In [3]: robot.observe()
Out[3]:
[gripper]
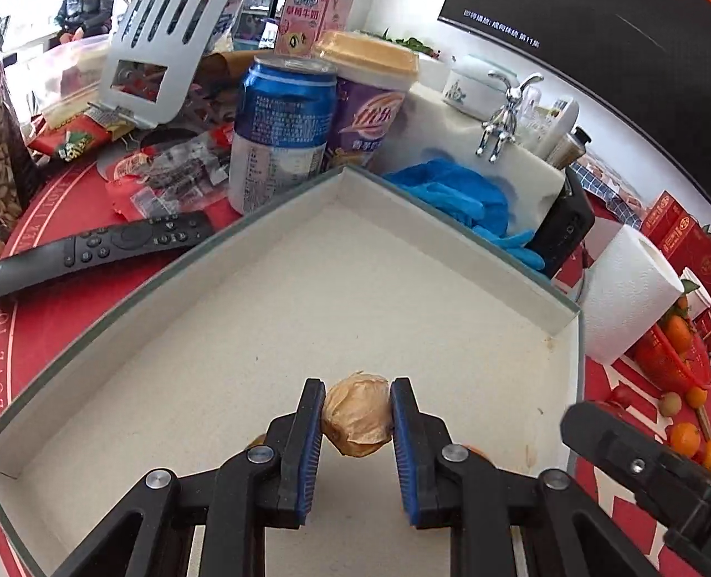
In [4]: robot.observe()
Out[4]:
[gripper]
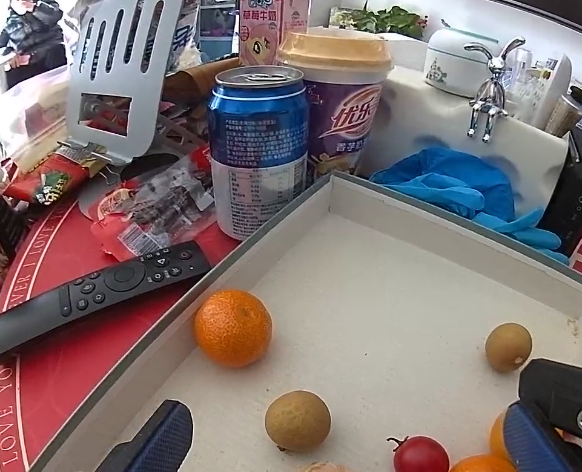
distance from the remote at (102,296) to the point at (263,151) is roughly 12.4 centimeters
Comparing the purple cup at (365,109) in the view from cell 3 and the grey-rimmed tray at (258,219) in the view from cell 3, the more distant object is the purple cup.
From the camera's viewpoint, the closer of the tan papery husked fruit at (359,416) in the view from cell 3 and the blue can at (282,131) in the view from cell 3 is the tan papery husked fruit.
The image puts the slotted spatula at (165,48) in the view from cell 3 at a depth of 17.4 centimeters.
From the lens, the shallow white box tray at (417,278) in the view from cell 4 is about 22.5 centimeters away.
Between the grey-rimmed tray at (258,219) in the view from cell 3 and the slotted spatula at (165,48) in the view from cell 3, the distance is 16.3 centimeters.
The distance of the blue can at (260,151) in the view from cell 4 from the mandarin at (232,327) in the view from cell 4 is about 10.3 centimeters.
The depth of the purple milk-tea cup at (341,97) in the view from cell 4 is 23.1 centimeters.
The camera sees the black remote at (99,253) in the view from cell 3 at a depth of 15.0 centimeters.
